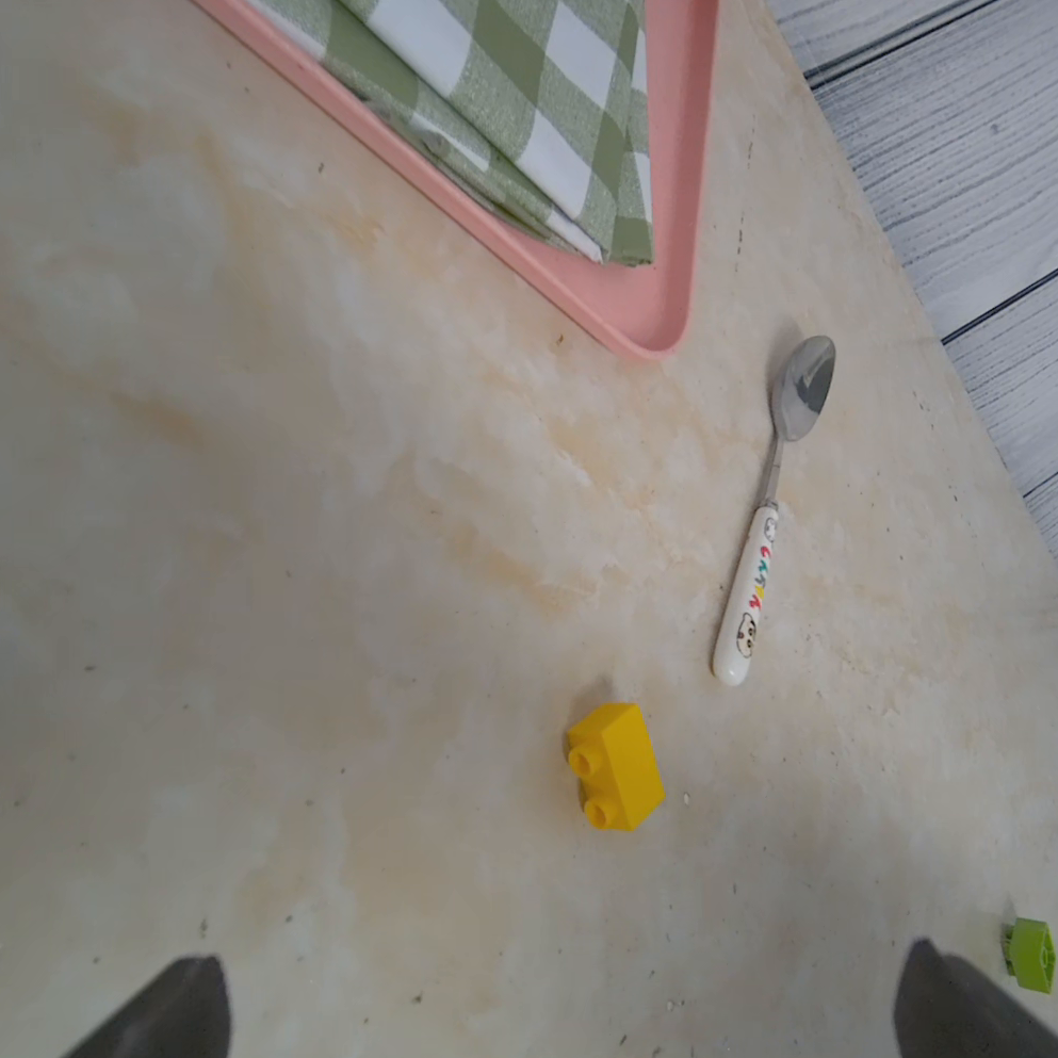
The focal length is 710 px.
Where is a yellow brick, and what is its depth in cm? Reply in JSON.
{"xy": [617, 767], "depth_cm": 21.7}
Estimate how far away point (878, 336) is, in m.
0.47
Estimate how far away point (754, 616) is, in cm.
29.2
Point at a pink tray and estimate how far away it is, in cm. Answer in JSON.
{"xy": [635, 306], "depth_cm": 27.2}
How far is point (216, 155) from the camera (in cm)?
16.3
